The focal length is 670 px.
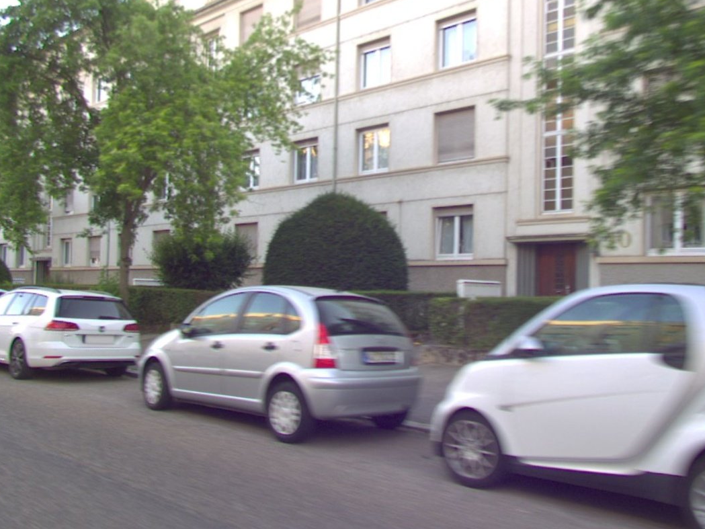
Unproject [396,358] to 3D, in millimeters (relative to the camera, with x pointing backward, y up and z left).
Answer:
(-6759, -921, -447)

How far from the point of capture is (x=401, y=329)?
7067 millimetres

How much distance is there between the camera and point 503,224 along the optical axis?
1975cm

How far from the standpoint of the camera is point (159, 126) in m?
15.2

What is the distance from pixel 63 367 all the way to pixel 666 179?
9.42m

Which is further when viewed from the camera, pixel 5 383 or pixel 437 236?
pixel 437 236

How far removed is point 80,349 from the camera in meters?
10.4

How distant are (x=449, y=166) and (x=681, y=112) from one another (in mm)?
11960

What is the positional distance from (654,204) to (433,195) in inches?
443

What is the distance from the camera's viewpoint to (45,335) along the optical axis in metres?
10.3

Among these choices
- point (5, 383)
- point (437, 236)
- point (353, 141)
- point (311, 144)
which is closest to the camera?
point (5, 383)

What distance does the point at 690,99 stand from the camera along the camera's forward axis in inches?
347

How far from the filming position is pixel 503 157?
19770 millimetres

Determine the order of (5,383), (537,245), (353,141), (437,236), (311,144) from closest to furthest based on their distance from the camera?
(5,383) < (537,245) < (437,236) < (353,141) < (311,144)

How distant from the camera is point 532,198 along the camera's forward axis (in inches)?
764

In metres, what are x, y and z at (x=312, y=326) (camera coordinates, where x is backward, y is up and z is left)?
(-7.55, -0.67, 0.43)

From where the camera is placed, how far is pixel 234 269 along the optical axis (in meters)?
23.3

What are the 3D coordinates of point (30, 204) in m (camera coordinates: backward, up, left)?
(-17.17, 1.46, 8.03)

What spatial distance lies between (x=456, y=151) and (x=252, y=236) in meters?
10.6

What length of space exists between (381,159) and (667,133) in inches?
671

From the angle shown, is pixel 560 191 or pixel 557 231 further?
pixel 560 191

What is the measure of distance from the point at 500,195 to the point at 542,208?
1.30 meters

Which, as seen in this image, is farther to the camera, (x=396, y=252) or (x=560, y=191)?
(x=560, y=191)
